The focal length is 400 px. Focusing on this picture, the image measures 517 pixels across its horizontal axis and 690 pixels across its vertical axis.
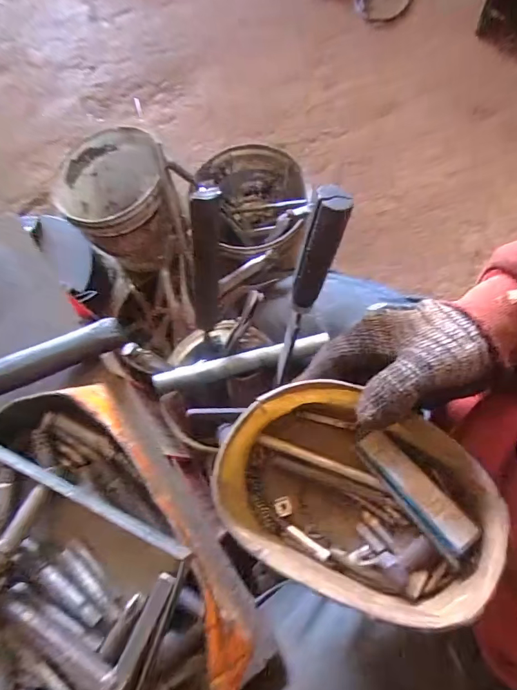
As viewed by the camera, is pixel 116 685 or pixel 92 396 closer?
pixel 116 685

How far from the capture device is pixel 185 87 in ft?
2.970

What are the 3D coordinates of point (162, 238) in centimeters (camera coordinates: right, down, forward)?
(-15.9, -17.7, 67.0)

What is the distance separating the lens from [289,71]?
101.4 centimetres

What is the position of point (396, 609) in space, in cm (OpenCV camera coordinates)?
(8.6, 16.6, 25.3)

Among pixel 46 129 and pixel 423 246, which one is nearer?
pixel 423 246

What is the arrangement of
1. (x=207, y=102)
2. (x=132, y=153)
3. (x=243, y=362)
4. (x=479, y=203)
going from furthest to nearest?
1. (x=207, y=102)
2. (x=479, y=203)
3. (x=132, y=153)
4. (x=243, y=362)

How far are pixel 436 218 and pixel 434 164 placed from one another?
0.410ft

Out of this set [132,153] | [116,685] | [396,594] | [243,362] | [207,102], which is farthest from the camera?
[207,102]

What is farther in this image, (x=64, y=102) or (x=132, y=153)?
(x=64, y=102)

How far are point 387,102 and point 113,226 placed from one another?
639mm

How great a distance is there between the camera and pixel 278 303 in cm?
56.9

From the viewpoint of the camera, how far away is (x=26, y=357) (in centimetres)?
39.0

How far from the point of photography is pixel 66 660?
23.9 cm

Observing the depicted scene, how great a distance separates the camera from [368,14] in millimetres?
966

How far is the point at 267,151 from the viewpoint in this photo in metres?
0.659

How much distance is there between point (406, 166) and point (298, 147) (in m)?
0.224

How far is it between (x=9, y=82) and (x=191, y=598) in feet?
3.617

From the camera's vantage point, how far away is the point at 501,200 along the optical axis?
2.529 feet

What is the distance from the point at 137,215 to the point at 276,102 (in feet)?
1.435

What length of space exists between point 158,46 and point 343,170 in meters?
0.553

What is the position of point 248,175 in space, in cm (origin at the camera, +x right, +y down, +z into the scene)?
(-1.7, -28.8, 68.6)

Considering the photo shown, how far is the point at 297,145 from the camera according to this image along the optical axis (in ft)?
2.745
